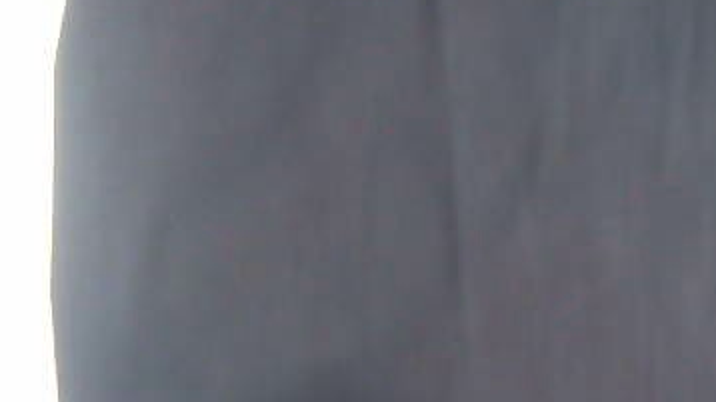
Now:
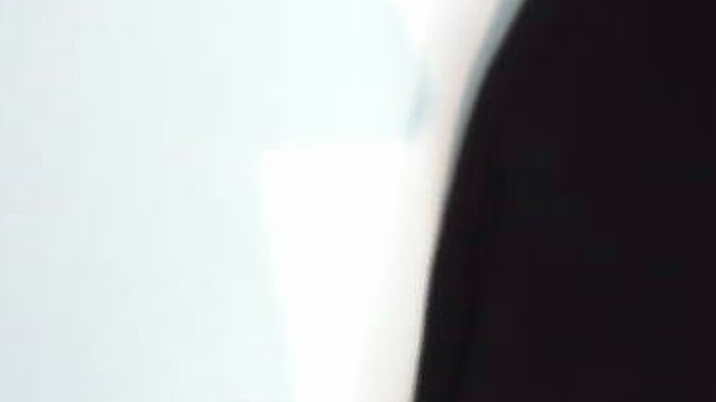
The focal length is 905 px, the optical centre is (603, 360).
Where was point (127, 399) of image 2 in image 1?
out of view
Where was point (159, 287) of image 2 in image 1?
out of view
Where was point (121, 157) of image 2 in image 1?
out of view
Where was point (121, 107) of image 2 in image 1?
out of view
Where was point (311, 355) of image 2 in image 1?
out of view
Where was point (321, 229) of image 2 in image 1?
out of view
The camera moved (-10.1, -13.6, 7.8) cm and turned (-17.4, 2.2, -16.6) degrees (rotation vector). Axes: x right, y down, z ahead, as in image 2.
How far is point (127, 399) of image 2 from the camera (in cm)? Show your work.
Match in image 1: out of view, so can't triangulate
Depth ~ 11.2 cm
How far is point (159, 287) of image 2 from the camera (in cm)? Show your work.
Match in image 1: out of view, so can't triangulate
Depth ~ 11.1 cm
